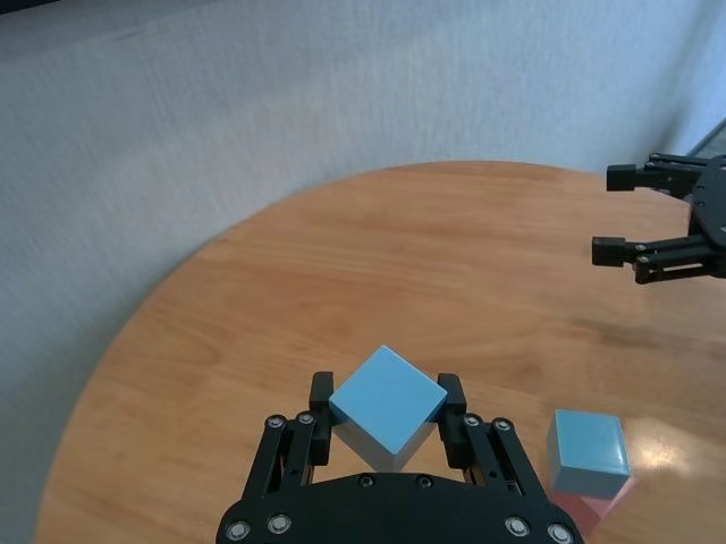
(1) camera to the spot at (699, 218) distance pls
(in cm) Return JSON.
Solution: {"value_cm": 25.5}
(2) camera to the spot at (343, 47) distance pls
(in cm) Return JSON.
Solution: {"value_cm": 48.8}
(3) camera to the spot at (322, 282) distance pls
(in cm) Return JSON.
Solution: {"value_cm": 41.3}
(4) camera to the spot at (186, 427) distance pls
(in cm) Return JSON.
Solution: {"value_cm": 31.8}
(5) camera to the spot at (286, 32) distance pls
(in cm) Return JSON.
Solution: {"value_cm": 43.8}
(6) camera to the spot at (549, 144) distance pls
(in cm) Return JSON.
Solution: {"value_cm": 91.6}
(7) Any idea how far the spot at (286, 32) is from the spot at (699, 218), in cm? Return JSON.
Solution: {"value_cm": 38.6}
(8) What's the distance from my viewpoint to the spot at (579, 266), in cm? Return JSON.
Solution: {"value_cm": 38.5}
